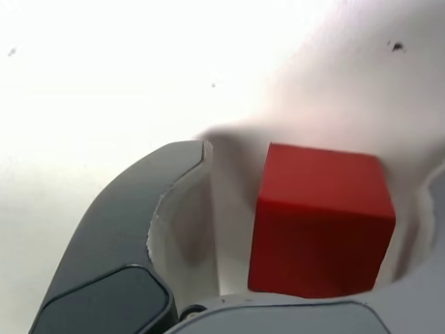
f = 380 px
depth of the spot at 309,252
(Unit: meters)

0.117

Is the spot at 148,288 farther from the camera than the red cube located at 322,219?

nope

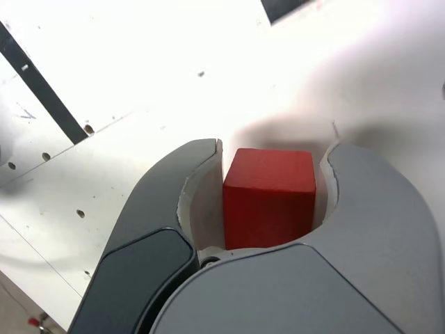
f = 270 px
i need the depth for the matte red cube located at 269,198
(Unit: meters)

0.113

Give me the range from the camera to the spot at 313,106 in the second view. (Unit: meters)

0.173

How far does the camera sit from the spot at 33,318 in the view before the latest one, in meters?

0.239

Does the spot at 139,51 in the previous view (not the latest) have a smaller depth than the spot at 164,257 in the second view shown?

nope

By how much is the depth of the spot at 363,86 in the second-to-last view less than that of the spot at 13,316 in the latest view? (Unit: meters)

2.307

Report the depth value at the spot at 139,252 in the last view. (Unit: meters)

0.070

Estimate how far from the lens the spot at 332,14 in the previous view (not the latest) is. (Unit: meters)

0.123

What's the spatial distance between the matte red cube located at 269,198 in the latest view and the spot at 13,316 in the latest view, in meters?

3.282

